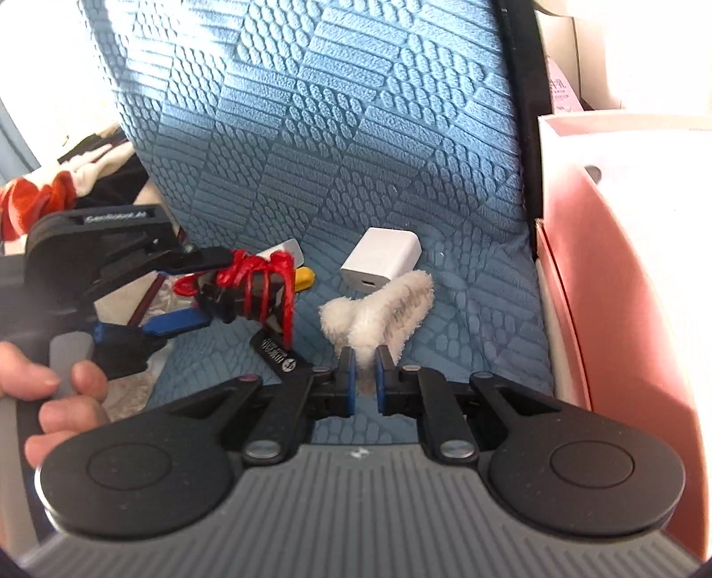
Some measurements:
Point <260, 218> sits 11.9 inches from the camera.
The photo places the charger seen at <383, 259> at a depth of 9.7 inches.
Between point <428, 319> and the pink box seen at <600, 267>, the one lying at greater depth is point <428, 319>.
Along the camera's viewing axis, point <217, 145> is 9.9 inches out.
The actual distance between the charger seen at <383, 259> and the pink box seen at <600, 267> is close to 6.3 inches.
